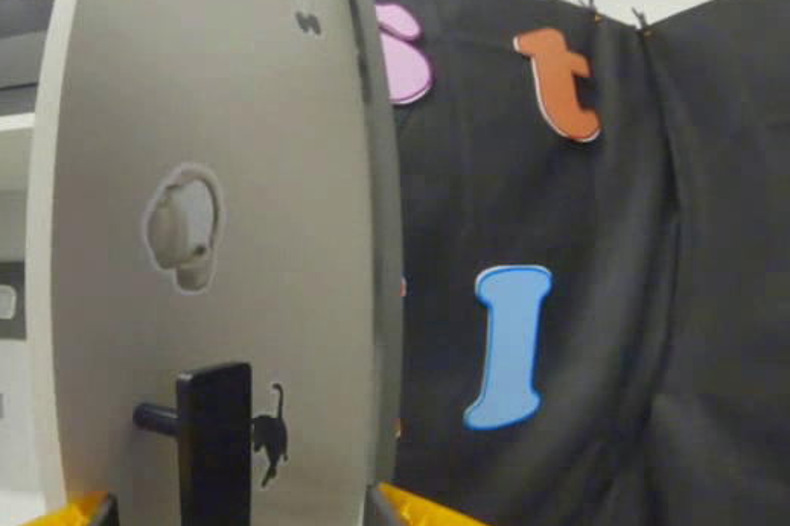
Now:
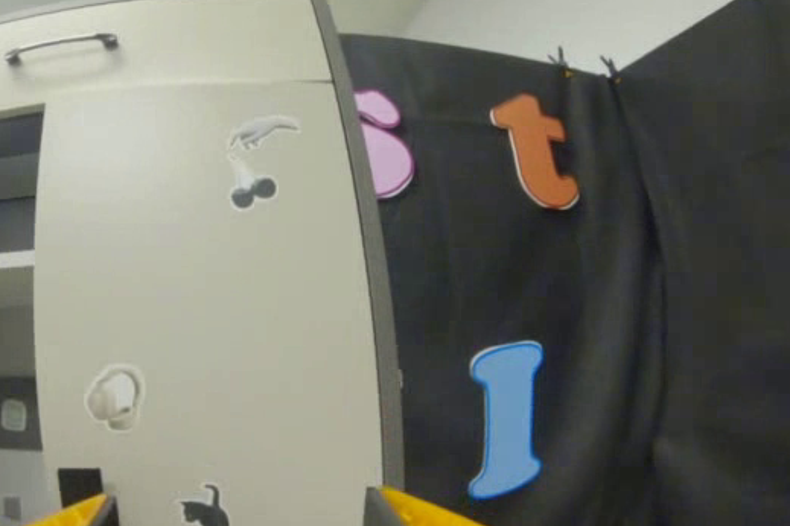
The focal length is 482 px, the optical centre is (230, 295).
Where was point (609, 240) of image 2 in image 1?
[626, 181]
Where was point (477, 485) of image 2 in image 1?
[473, 414]
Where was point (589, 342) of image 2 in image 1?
[598, 279]
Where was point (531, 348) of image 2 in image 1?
[540, 274]
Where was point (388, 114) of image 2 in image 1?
[409, 27]
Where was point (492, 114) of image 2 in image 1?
[516, 41]
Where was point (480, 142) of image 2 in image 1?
[502, 65]
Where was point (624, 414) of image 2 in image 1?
[627, 360]
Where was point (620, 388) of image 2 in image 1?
[625, 332]
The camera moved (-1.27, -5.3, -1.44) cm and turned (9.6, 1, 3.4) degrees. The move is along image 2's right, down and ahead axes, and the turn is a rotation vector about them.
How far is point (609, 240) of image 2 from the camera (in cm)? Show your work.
In image 1: (626, 181)
Lens distortion: too large to triangulate
Depth ≈ 70.5 cm
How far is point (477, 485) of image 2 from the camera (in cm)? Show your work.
In image 1: (473, 414)
Lens distortion: too large to triangulate
Depth ≈ 71.0 cm
